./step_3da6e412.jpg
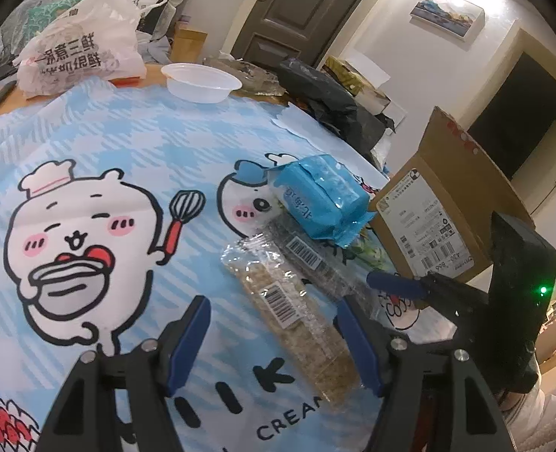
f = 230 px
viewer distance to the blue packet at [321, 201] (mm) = 183
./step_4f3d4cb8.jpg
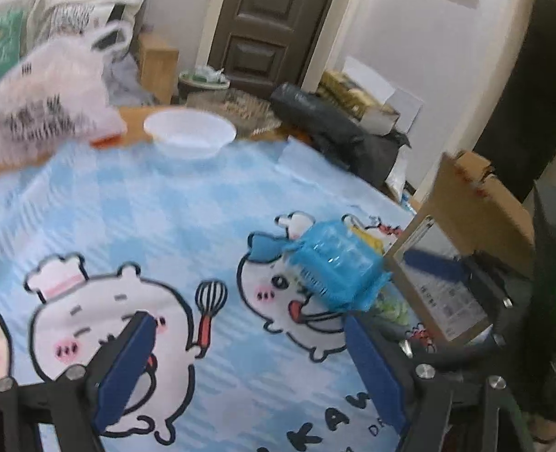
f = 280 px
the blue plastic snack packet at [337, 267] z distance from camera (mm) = 241
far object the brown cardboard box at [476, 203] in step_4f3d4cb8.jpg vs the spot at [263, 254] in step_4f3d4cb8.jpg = spot at [263, 254] in step_4f3d4cb8.jpg
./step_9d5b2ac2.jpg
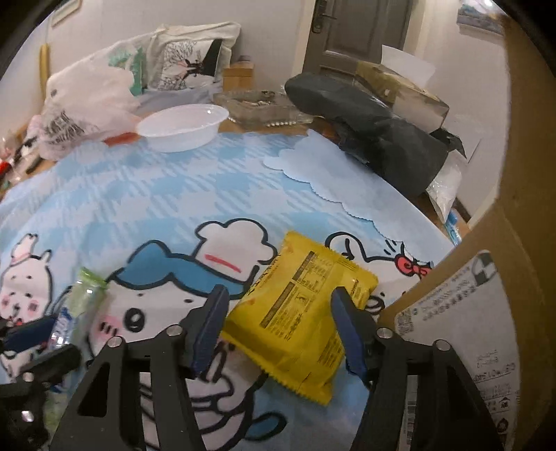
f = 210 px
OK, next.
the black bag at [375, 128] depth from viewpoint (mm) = 203
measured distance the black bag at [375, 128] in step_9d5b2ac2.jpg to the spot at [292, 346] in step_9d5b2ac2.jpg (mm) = 232
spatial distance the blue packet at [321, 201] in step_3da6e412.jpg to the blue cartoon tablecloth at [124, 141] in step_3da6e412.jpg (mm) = 209
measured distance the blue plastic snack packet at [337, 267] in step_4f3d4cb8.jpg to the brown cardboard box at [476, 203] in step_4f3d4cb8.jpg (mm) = 145
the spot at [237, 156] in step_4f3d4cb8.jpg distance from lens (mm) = 437
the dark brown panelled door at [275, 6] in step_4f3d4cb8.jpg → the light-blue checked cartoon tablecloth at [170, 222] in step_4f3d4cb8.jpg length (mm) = 2063
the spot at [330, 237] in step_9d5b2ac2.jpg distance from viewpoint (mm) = 183
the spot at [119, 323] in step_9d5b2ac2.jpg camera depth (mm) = 107
